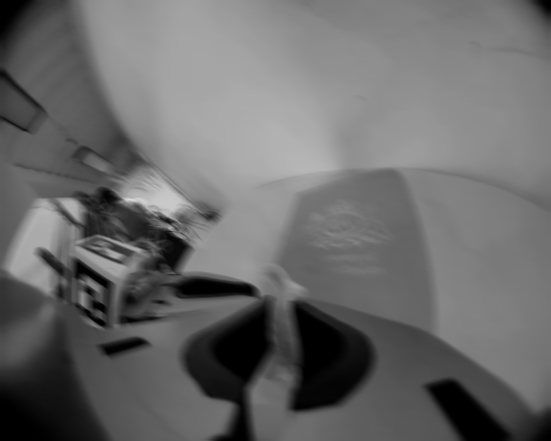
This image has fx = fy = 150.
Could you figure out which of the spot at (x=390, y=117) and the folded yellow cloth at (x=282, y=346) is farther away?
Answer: the spot at (x=390, y=117)
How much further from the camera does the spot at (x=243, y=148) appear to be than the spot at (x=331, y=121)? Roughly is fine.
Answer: about 8 inches
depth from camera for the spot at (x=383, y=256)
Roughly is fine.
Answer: about 4 inches
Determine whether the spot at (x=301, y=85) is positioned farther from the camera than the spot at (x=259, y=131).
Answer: no
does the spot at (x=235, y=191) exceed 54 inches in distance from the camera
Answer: no
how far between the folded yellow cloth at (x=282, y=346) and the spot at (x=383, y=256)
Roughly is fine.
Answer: about 4 inches
